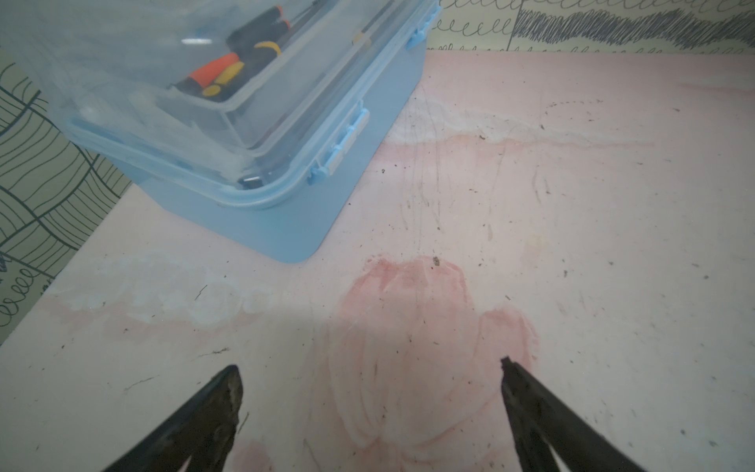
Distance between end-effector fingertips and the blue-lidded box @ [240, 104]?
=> 112 mm
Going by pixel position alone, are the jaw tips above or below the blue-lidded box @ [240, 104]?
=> below
